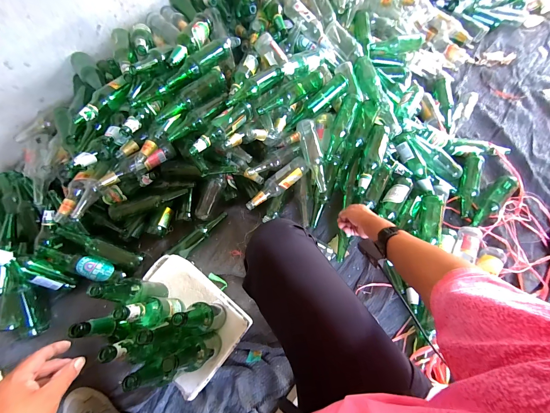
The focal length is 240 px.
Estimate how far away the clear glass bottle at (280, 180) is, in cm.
87.6
